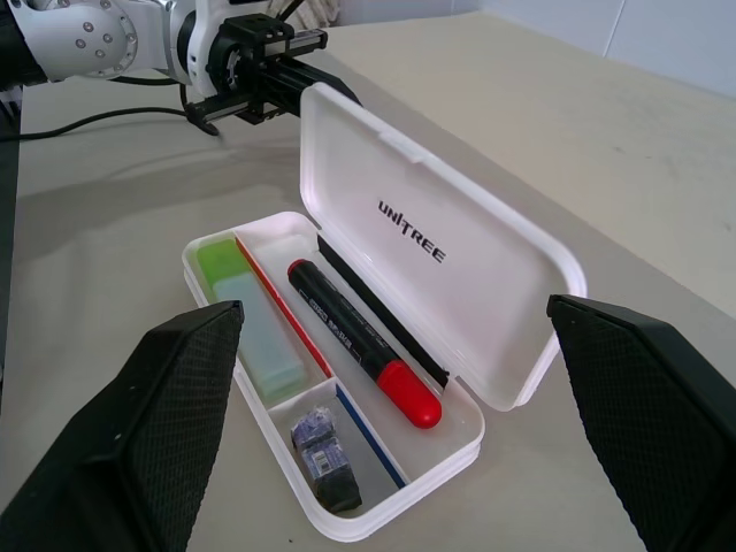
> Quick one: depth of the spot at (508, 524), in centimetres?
Estimated at 18.9 centimetres.
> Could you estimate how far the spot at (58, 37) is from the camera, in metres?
0.294 metres from the camera.
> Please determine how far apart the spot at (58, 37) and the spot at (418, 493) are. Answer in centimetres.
My estimate is 34.9 centimetres.
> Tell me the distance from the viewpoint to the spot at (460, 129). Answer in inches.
Close to 19.1 inches.
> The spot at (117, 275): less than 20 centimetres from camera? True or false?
false
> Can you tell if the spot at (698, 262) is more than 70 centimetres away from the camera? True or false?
false
